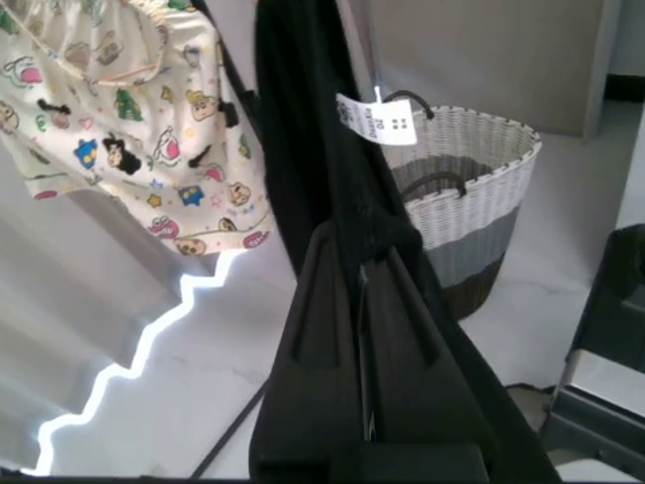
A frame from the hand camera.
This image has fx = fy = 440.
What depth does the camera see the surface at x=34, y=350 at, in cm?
About 117.6 centimetres
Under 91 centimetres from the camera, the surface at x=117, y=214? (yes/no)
No
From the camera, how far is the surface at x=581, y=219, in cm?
About 124.0 centimetres
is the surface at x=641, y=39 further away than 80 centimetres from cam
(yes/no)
Yes
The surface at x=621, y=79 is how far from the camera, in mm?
About 1418 millimetres
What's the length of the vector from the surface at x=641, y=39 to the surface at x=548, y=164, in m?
About 0.427 metres
